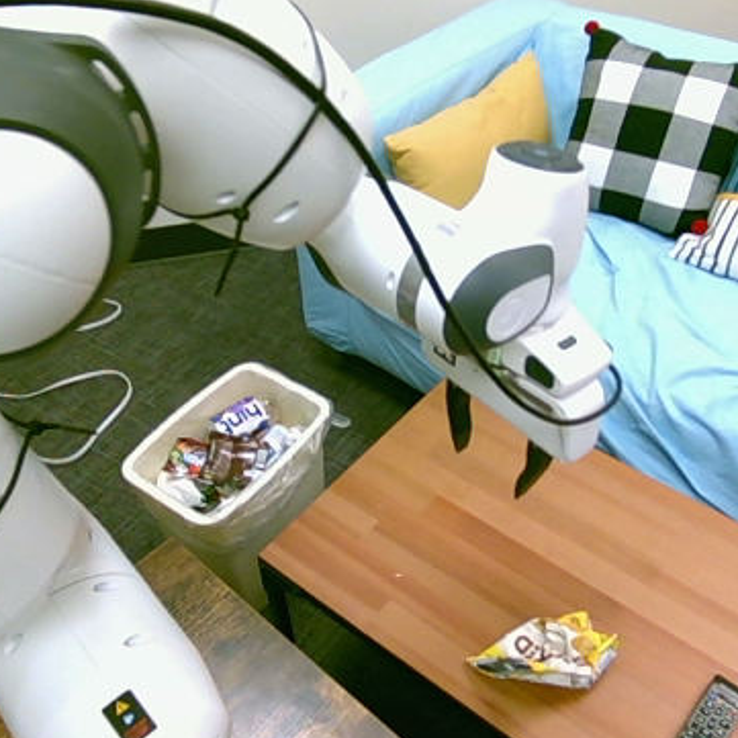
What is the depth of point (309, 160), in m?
0.365
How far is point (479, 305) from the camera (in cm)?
56.1
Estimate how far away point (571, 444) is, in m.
0.693
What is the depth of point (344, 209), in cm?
40.6
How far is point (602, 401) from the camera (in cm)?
69.0
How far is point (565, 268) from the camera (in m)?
0.635
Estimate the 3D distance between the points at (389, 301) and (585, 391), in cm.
19.3
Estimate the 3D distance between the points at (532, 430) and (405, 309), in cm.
20.3
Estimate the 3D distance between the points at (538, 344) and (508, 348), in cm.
2.6
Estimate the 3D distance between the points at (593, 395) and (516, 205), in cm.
19.0
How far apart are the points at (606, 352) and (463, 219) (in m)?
0.185
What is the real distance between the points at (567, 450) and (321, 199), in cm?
39.2
